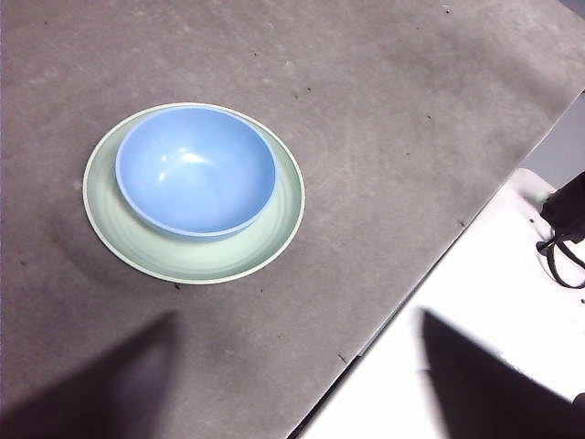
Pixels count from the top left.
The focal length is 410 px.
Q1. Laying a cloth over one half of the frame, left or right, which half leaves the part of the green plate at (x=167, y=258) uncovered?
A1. right

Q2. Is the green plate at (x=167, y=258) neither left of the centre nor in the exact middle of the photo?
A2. no

